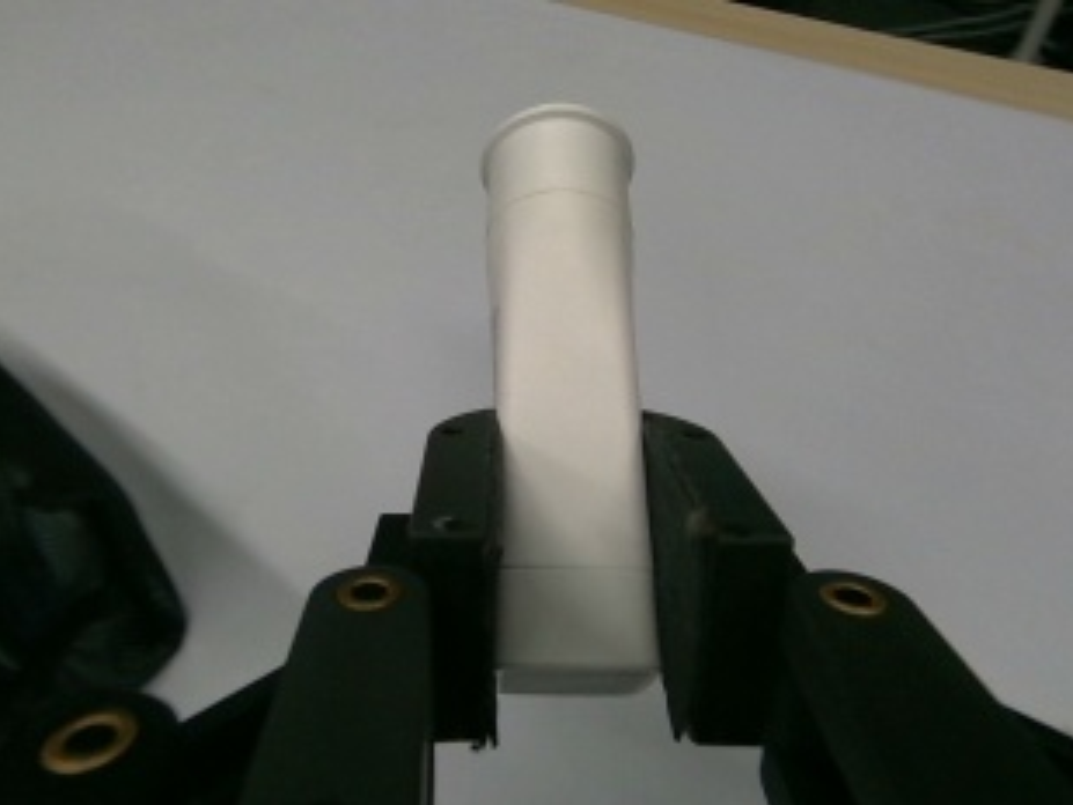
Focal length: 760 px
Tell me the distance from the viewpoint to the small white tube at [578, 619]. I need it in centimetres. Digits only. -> 8.8
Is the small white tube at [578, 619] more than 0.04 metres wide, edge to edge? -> no
